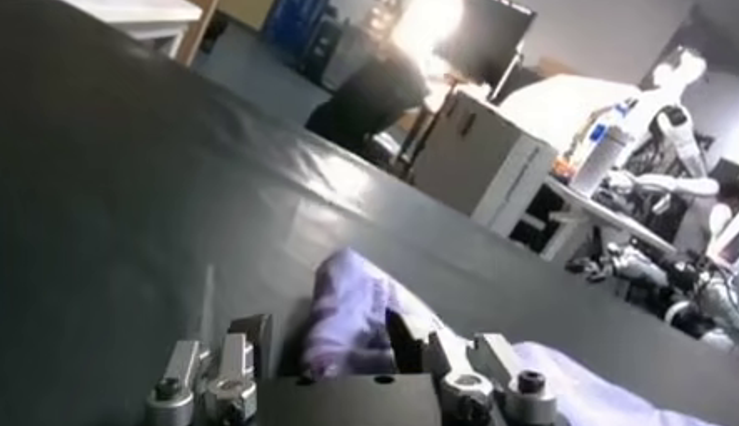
<question>Report the depth value at the cloth at (352, 313). Answer in millimeters. A rough figure will do.</question>
<answer>260 mm</answer>
<question>Checking: how far is the spot at (509, 199) from my camera right now (millimeters)? A rough figure will do.</question>
<answer>1389 mm</answer>
<question>nearer the camera? the spot at (69, 106) or the spot at (77, 251)</question>
<answer>The spot at (77, 251)</answer>
